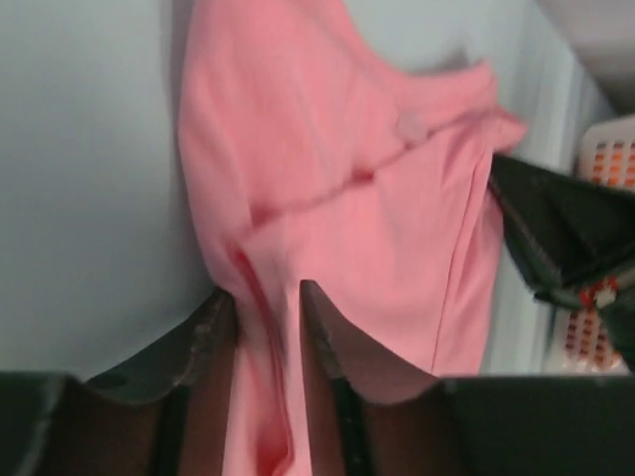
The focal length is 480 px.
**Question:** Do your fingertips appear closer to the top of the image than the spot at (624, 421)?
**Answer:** yes

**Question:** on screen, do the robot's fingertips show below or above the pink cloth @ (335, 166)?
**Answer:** below

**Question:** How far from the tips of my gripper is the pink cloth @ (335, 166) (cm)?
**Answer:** 4.9 cm

